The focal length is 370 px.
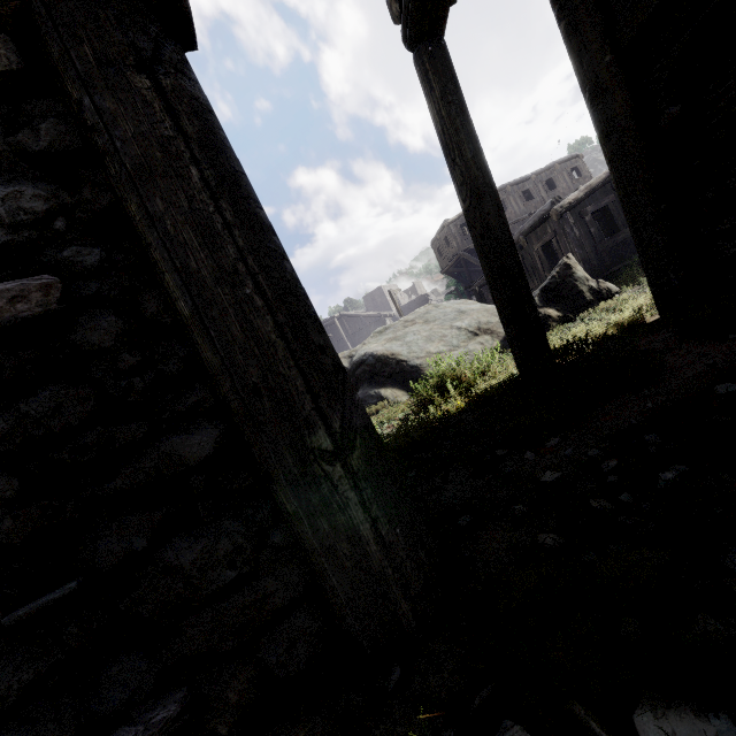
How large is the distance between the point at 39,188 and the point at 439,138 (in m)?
4.37

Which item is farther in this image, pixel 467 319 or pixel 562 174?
pixel 562 174

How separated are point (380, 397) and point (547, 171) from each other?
29.0m

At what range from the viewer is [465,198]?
450 centimetres

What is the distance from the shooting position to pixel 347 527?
139 cm

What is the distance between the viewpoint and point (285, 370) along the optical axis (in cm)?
138

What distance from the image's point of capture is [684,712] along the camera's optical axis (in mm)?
820

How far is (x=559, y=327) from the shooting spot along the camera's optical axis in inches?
315

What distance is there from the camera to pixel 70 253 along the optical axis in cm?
135

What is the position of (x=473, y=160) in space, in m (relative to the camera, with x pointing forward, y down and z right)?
(4.38, -2.47, 1.25)

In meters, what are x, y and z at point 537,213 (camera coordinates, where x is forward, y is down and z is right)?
(12.98, -5.46, 5.98)

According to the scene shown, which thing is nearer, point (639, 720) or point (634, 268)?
point (639, 720)

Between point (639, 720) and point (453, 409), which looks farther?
point (453, 409)

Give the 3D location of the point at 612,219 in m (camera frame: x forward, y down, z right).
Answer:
(12.11, -4.90, 8.04)

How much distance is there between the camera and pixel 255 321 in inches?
53.9

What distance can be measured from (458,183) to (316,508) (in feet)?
14.4

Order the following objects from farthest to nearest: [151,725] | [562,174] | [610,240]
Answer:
[562,174] > [610,240] > [151,725]

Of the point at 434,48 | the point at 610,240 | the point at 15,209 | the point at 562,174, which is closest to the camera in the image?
the point at 15,209

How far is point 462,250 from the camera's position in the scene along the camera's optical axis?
29938 millimetres

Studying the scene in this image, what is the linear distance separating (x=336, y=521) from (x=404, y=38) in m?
5.48

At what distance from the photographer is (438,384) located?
602cm

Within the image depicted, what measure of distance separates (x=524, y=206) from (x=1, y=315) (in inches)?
1289

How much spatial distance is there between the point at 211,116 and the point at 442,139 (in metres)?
3.75
